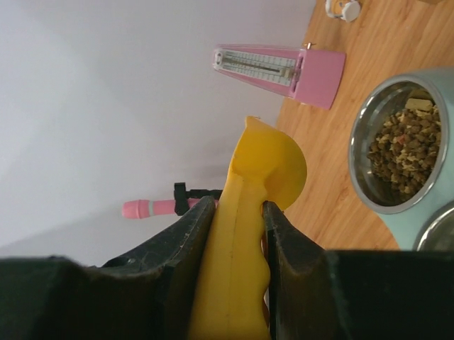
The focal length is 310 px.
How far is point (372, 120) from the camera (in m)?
0.338
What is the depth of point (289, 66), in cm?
48.2
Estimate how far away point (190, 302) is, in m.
0.090
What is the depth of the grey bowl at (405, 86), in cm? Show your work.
True size ≈ 12.8 cm
Edge pixels: (372, 209), (424, 79)
Apparent size = √((424 − 372)² + (209 − 79)²) = 140 px
Distance from the camera = focal length × true size ÷ apparent size = 310 × 12.8 ÷ 140 = 28.3 cm
